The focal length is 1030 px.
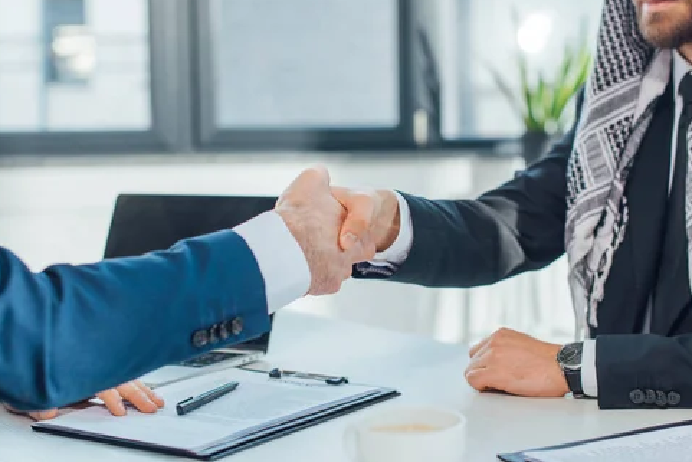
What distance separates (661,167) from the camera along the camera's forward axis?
1754 millimetres

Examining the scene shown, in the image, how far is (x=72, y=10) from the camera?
11.1ft

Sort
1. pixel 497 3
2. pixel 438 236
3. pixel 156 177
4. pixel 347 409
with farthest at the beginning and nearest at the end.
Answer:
pixel 497 3 → pixel 156 177 → pixel 438 236 → pixel 347 409

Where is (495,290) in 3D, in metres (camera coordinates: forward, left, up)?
(3.65, -0.53, -0.21)

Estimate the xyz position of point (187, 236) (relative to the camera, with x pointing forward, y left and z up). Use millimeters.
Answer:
(1613, 247, -9)

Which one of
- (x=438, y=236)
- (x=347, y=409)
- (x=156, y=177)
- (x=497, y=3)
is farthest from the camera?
(x=497, y=3)

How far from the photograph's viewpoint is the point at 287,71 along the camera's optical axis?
12.2 feet

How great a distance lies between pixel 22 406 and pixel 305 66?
2.90 meters

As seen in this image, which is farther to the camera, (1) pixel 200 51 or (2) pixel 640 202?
(1) pixel 200 51

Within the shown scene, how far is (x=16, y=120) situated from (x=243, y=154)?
747mm

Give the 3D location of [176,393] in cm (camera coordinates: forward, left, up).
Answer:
(123, 20, -19)

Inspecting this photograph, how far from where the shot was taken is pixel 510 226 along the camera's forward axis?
1854 mm

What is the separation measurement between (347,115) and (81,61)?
0.98m

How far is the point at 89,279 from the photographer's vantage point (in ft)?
3.18

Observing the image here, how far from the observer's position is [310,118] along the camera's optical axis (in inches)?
148

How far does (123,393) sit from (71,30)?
2.44 meters

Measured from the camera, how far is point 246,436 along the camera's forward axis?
40.9 inches

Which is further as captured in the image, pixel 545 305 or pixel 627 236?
pixel 545 305

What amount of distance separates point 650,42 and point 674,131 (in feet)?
0.52

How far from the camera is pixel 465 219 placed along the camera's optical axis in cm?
178

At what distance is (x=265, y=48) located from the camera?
144 inches

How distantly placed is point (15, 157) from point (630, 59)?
2135mm

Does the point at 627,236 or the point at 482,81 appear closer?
the point at 627,236
